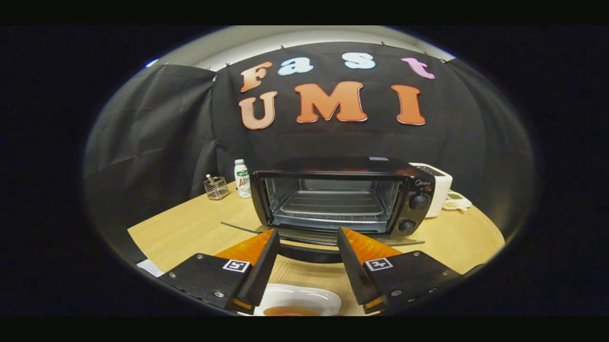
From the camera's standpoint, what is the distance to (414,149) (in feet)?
2.161

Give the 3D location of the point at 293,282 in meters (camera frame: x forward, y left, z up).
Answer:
(0.207, 0.026, -0.207)

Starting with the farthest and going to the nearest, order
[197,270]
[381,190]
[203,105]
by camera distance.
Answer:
[203,105]
[381,190]
[197,270]

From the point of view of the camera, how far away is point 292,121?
2.597 ft

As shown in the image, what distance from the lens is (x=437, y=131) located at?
22.72 inches

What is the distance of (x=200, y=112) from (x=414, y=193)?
130.2 cm

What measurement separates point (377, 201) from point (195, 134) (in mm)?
1190

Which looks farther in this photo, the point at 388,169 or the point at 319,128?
the point at 319,128

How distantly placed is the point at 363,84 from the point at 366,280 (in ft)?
2.755

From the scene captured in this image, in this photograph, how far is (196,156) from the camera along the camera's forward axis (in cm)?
91.1

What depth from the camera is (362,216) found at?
0.315 metres

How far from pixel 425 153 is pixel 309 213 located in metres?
0.726

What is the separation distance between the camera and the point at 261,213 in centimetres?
34.7

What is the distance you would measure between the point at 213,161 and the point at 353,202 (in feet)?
3.497

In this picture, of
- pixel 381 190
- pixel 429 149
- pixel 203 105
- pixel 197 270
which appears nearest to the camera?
pixel 197 270

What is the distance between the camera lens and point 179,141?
0.764 meters

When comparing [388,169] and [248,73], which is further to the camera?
[248,73]

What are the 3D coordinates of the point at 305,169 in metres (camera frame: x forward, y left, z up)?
(0.303, 0.005, 0.017)

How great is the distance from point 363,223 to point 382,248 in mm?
215

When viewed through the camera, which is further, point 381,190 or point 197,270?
point 381,190

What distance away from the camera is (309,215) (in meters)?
0.337

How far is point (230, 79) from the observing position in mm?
772

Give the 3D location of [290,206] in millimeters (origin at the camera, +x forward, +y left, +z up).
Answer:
(377, 43, -82)
